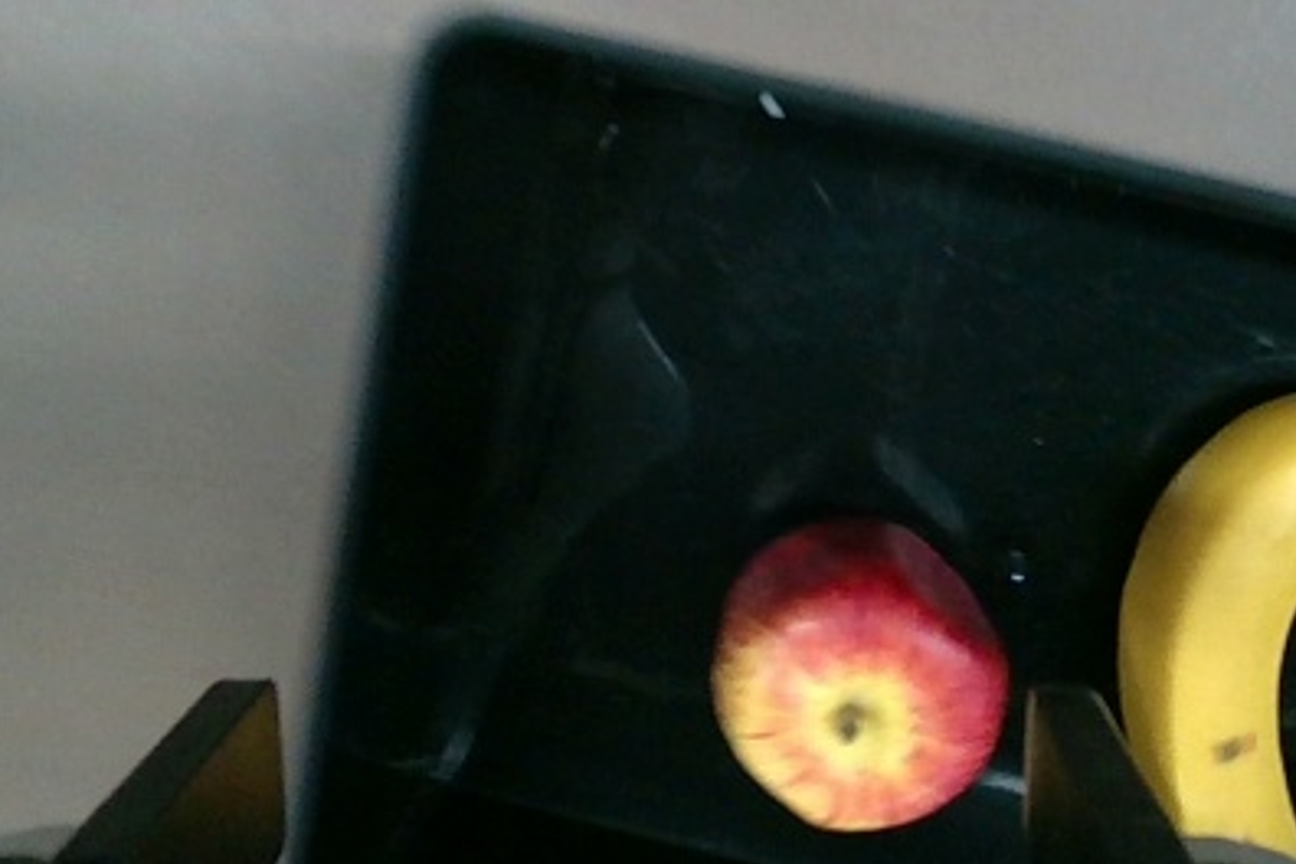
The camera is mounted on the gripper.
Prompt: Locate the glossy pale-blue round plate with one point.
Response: No glossy pale-blue round plate in this image.

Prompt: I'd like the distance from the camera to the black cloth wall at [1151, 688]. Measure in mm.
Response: Not in the image.

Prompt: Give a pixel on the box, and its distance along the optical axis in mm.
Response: [446, 459], 313 mm

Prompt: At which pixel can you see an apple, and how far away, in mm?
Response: [862, 672], 294 mm

